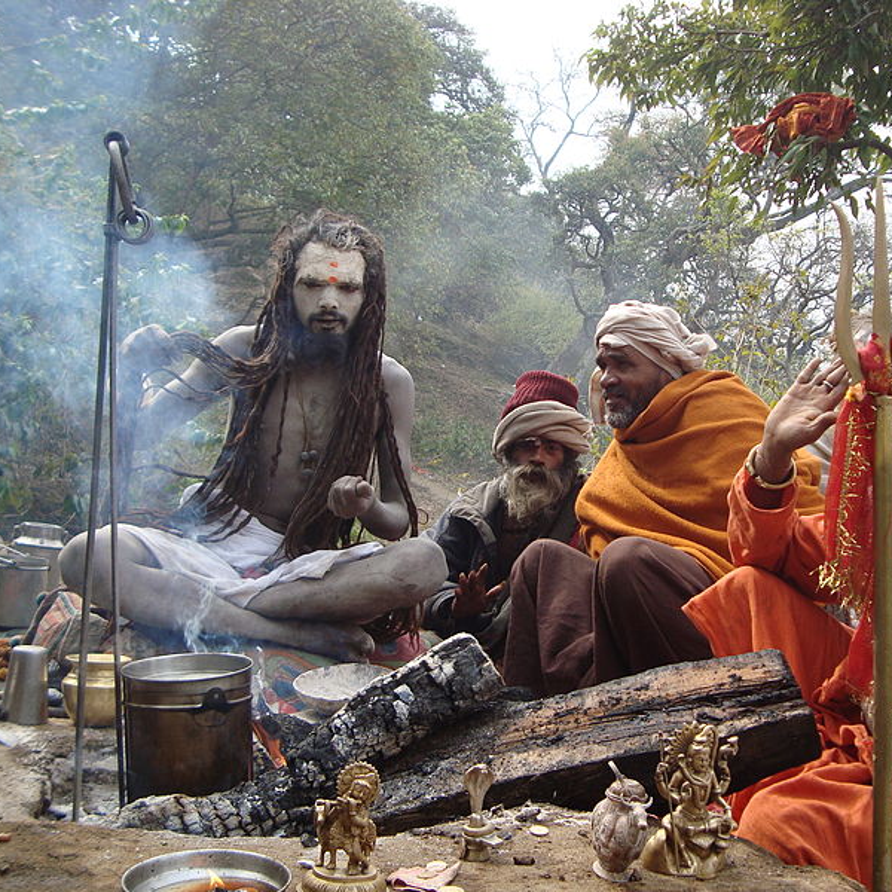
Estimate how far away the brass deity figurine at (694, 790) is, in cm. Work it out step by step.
Edge pixels: (707, 722), (680, 877)
Actual span ~ 34.7 cm
Apparent span = sqrt((707 - 680)**2 + (877 - 722)**2) = 157 px
Focal length ~ 980 px
Depth = focal length * actual span / apparent span = 980 * 34.7 / 157 = 216.6 cm
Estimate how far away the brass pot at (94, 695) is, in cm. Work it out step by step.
Edge pixels: (90, 653), (90, 727)
Actual span ~ 28.8 cm
Apparent span = 727 - 653 = 74 px
Depth = focal length * actual span / apparent span = 980 * 28.8 / 74 = 381.4 cm
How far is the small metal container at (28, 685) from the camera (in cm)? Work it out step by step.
Edge pixels: (26, 645), (25, 725)
Actual span ~ 30.9 cm
Apparent span = sqrt((26 - 25)**2 + (725 - 645)**2) = 80 px
Depth = focal length * actual span / apparent span = 980 * 30.9 / 80 = 378.5 cm
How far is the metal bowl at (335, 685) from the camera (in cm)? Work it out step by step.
Edge pixels: (310, 711), (372, 664)
Actual span ~ 30.9 cm
Apparent span = sqrt((372 - 310)**2 + (711 - 664)**2) = 78 px
Depth = focal length * actual span / apparent span = 980 * 30.9 / 78 = 388.2 cm
